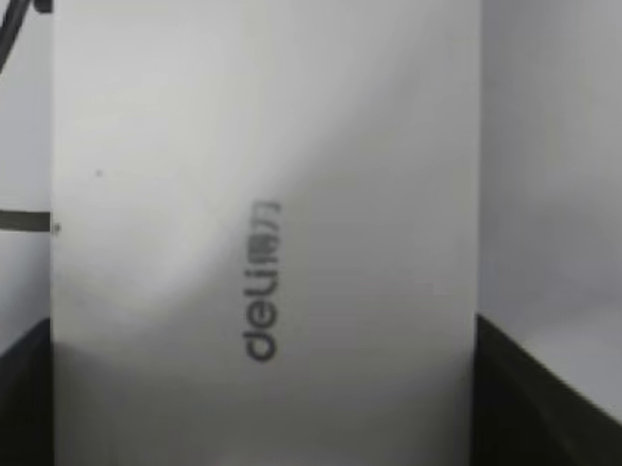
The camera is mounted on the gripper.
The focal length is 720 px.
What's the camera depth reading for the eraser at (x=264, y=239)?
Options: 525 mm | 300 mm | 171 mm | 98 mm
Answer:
98 mm
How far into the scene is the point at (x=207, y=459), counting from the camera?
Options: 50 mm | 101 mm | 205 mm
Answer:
101 mm
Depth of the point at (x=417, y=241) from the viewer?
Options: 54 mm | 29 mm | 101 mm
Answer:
101 mm
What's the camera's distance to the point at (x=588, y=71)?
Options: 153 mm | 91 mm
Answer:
153 mm
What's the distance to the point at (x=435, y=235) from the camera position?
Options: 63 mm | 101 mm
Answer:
101 mm
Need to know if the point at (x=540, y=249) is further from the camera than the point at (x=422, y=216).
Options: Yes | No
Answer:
Yes
